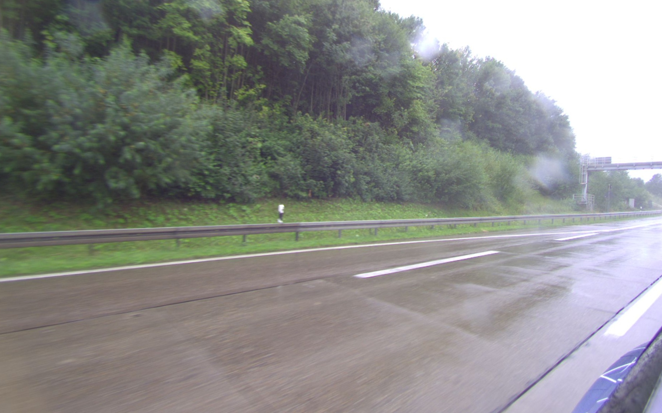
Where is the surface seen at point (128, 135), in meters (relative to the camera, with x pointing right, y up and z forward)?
(-6.41, 2.18, 11.14)

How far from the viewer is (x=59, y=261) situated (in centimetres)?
764

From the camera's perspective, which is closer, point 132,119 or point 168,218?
point 132,119

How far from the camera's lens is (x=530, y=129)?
6258cm

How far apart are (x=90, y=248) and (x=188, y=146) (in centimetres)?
421

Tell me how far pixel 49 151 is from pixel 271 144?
9.14 m

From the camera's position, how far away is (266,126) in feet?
65.9

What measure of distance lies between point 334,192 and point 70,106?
40.5 ft

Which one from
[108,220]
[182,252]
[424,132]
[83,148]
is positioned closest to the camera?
[182,252]

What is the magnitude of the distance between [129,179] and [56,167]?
2012 mm

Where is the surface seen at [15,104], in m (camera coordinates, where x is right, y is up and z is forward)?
(-9.57, 2.97, 10.60)

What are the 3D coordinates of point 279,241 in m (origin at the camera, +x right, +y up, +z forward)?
(-1.95, -1.28, 13.34)

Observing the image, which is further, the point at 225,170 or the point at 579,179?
the point at 579,179

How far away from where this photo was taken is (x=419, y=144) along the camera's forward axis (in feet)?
85.2

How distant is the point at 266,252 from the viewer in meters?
10.0

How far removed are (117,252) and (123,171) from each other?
3.99 meters

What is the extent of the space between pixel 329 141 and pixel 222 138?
733cm

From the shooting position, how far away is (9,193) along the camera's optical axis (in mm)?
10877

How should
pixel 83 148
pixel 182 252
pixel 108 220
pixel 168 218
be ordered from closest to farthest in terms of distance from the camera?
pixel 182 252 < pixel 83 148 < pixel 108 220 < pixel 168 218

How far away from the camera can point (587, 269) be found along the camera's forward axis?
8057 millimetres

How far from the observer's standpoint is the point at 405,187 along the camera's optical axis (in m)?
22.1

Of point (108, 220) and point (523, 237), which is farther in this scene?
point (523, 237)

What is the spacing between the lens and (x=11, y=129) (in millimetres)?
9416
